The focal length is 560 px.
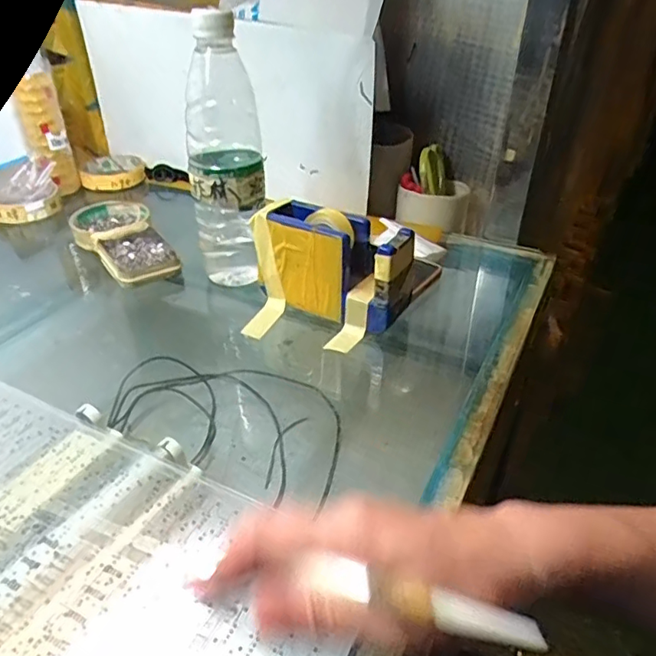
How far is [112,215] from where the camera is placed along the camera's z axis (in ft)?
2.161

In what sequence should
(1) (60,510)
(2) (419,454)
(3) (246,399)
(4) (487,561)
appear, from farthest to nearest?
1. (3) (246,399)
2. (2) (419,454)
3. (1) (60,510)
4. (4) (487,561)

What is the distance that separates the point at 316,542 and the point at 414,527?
1.64 inches

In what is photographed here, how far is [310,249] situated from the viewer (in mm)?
461

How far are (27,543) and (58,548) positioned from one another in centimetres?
1.9

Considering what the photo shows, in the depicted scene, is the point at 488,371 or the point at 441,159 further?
the point at 441,159

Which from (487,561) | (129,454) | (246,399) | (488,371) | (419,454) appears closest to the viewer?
(487,561)

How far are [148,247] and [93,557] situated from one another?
0.363m

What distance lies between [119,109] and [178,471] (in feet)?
2.050

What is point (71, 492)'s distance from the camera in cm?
33.4

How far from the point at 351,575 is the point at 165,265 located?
39.4cm

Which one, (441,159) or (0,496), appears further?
(441,159)

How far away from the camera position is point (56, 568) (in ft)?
0.958

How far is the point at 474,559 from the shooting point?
22.9 centimetres

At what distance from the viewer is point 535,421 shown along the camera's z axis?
611 mm

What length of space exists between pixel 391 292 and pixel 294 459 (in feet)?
0.792

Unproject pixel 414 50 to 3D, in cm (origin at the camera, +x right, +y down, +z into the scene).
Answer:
(10.7, -34.5, 69.5)

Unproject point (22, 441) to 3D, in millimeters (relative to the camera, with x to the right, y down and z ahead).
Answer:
(-201, 75, 368)

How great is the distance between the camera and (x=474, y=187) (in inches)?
26.96

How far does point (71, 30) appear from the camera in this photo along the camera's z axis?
2.440ft

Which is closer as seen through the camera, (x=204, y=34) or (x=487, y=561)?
(x=487, y=561)

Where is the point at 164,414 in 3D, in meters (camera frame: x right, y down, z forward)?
(-0.180, 0.096, 0.618)

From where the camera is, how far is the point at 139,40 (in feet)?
2.324
